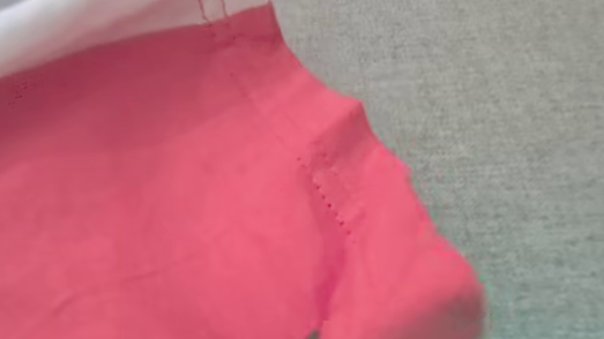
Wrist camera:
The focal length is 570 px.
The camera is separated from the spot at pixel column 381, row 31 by 161 mm.
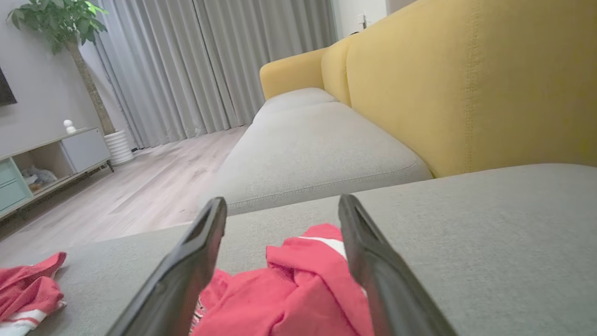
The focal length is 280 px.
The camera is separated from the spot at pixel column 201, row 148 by 2973 mm.
